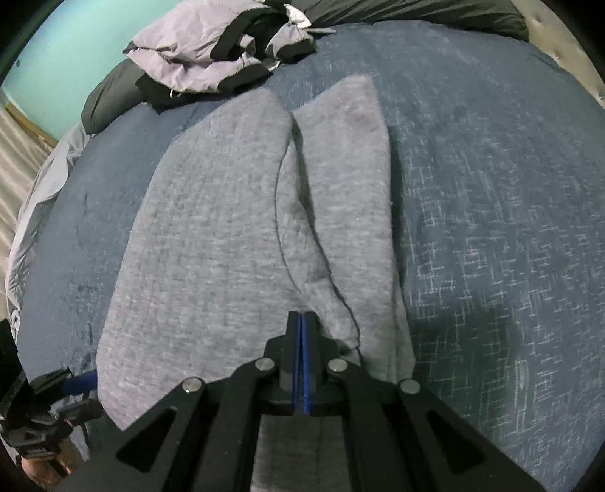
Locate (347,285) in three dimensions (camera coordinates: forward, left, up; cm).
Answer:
(12.0, -2.4, -1.4)

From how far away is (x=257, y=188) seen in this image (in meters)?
0.15

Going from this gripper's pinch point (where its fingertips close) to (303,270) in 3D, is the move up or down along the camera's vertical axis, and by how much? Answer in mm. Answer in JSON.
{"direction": "up", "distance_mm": 31}

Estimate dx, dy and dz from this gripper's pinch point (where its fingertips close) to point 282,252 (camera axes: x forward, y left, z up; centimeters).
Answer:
(0.2, 1.2, 4.0)

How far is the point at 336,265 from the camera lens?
0.12m

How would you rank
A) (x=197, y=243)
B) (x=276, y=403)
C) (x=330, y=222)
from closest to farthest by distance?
(x=276, y=403) < (x=330, y=222) < (x=197, y=243)

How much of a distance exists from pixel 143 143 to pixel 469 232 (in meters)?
0.55

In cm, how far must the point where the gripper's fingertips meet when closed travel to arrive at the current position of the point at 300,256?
3.8

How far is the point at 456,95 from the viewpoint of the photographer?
183mm

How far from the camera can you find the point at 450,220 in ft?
0.46

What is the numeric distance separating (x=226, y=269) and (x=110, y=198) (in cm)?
36.2

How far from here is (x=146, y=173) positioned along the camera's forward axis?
0.28 m

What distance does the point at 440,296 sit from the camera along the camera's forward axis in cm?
12.5

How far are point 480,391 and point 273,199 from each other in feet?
0.59

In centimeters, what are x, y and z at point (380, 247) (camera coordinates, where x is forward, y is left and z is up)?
(12.1, -4.3, 0.6)

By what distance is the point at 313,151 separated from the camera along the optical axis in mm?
155

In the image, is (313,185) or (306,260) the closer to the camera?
(306,260)

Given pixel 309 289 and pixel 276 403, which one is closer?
pixel 276 403

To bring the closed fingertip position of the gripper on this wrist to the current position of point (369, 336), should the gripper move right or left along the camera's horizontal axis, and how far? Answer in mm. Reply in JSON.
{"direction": "right", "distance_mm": 32}

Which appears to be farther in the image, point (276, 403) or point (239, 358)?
point (239, 358)

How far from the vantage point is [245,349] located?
0.12 meters

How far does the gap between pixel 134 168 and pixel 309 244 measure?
391 millimetres

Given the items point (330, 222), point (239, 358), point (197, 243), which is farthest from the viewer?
point (197, 243)

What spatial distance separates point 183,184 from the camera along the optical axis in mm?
183

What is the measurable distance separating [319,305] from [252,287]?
0.04 meters

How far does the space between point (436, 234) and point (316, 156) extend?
0.10 meters

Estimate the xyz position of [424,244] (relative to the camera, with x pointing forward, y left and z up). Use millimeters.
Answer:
(140, -82, 10)
